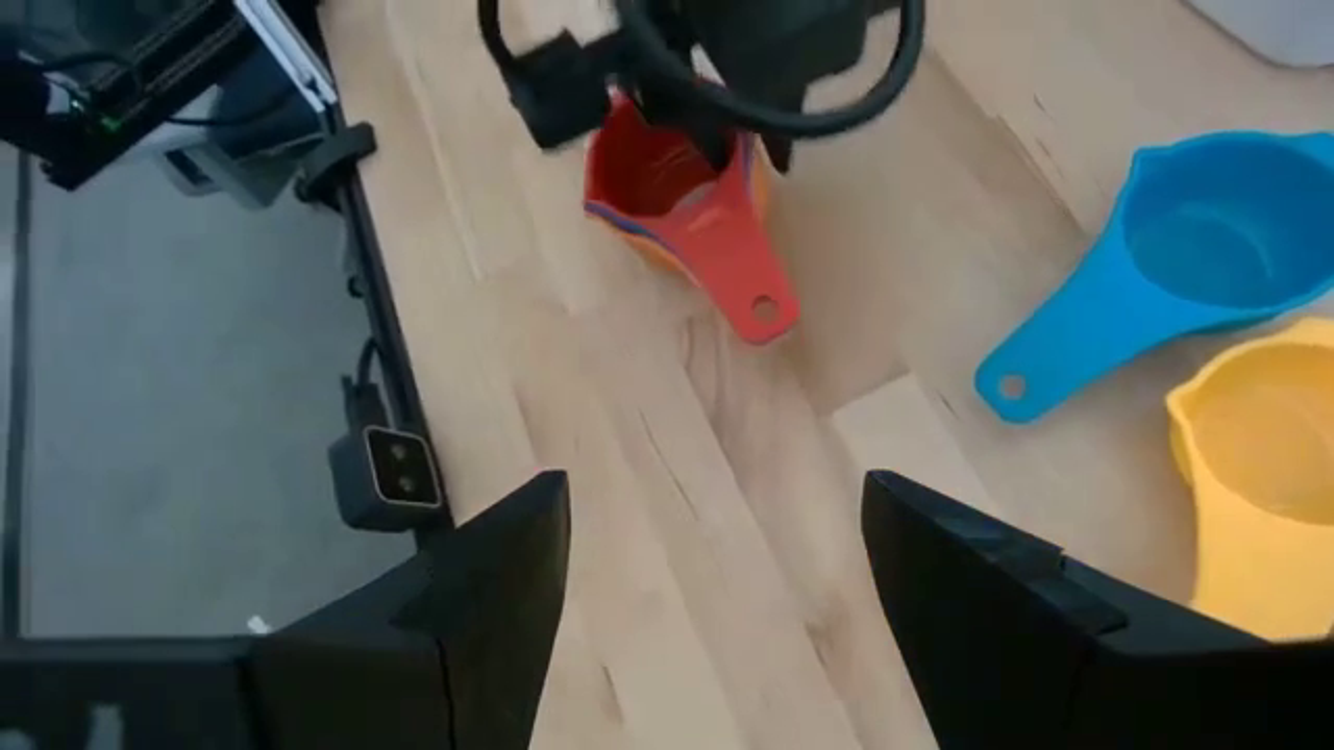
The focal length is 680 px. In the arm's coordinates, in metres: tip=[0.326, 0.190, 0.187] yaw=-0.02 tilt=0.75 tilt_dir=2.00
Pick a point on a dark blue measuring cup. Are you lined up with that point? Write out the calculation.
Dark blue measuring cup: pixel (1212, 257)
Where the gripper would land if lowered vertically: (866, 555)
Offset right in the image ~ 0.144 m
Offset up in the image ~ 0.111 m
Image right, in the arm's axes = (cos(yaw), sin(yaw)) = (cos(-0.02), sin(-0.02)) = (1.000, -0.020)
Image up, in the arm's axes = (-sin(yaw), cos(yaw)) = (0.020, 1.000)
Move = offset right * image right + offset up * image up = 0.144 * (1.000, -0.020) + 0.111 * (0.020, 1.000) = (0.146, 0.108) m
New position = tip + move = (0.326, 0.190) + (0.146, 0.108) = (0.472, 0.298) m
Length of the move = sqrt(0.146**2 + 0.108**2) = 0.182 m
Lined up (within 0.02 m)? 0.182 >= 0.02, so no
